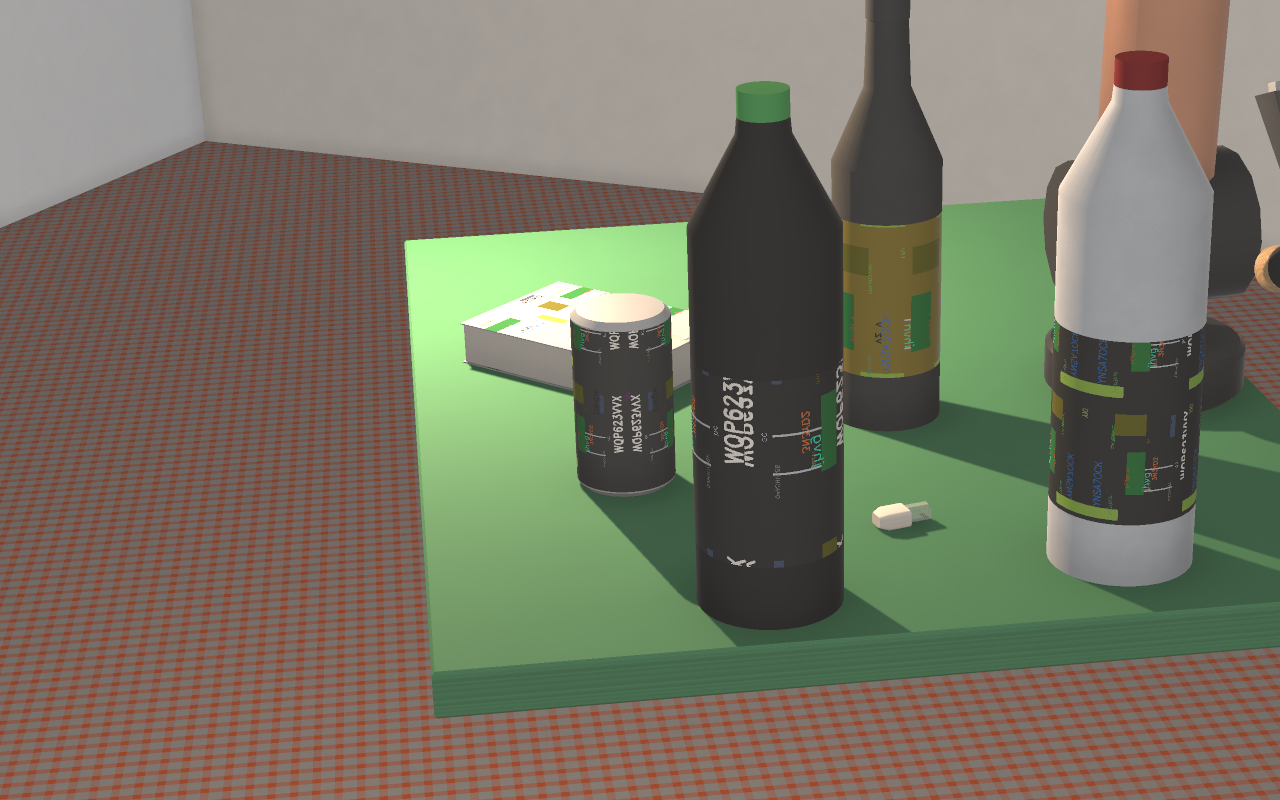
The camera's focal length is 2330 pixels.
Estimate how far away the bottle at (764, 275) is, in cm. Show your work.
Physical span ≈ 31.7 cm
Edge pixels: (763, 81), (767, 629)
Span in pixels = √((767 − 763)² + (629 − 81)²) = 548 px
Distance from the camera = focal length × physical span ÷ span in pixels = 2330 × 31.7 ÷ 548 = 134.8 cm
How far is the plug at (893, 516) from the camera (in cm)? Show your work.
Physical span ≈ 3.9 cm
Edge pixels: (872, 520), (930, 510)
Span in pixels = √((930 − 872)² + (520 − 510)²) = 59 px
Distance from the camera = focal length × physical span ÷ span in pixels = 2330 × 3.9 ÷ 59 = 154.0 cm
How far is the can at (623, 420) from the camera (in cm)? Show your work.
Physical span ≈ 13.3 cm
Edge pixels: (619, 293), (626, 496)
Span in pixels = √((626 − 619)² + (496 − 293)²) = 203 px
Distance from the camera = focal length × physical span ÷ span in pixels = 2330 × 13.3 ÷ 203 = 152.7 cm
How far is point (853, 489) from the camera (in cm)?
154.0
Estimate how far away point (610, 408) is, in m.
1.515
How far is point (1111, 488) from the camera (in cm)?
137.3
